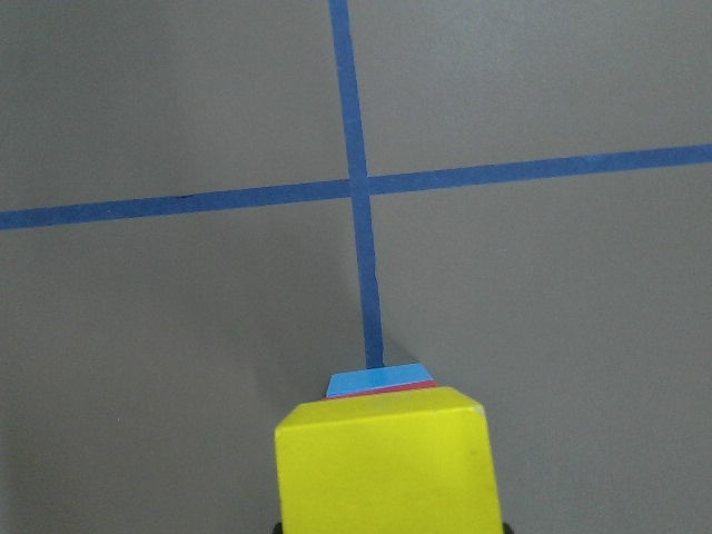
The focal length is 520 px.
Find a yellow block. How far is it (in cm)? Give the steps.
Location: (386, 462)
Edge pixels: (277, 460), (492, 460)
Apparent size = 492 - 277 = 215 px
True size ≈ 5.5 cm
Distance from the camera = focal length × true size / apparent size = 520 × 5.5 / 215 = 13.3 cm
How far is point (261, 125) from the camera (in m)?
0.28
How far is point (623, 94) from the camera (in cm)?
27.7
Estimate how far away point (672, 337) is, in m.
0.27
